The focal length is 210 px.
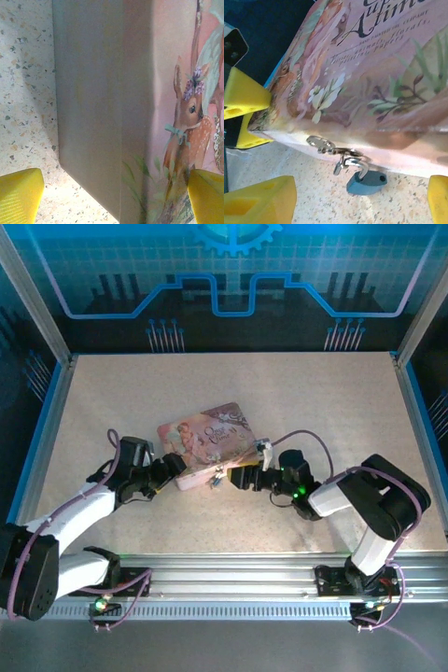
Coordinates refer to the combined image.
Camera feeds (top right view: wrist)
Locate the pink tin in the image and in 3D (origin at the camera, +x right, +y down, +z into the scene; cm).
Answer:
(400, 57), at (2.8, -2.4, 8.9)

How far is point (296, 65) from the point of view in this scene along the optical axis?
19.3 cm

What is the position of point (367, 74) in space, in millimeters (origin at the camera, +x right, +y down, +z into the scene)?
(16, -19, 102)

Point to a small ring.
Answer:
[363, 165]

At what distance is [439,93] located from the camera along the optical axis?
0.07m

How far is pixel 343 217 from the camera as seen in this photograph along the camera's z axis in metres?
0.18

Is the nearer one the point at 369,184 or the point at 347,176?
the point at 369,184

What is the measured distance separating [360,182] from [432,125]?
0.324 feet

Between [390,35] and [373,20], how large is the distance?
2.8cm

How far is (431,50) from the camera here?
77 millimetres

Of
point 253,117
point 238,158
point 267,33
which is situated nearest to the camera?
point 253,117

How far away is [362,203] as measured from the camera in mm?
174

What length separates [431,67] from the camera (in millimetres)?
74

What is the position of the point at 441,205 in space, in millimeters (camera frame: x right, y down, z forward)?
(40, 36, 77)

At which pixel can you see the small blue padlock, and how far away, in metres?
(366,182), 0.151 metres

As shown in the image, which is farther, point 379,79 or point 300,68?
point 300,68

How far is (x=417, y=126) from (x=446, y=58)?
2.7cm

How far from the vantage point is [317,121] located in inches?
4.62

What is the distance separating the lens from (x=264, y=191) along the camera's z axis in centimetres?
8.0

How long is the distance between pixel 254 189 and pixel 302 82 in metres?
0.10
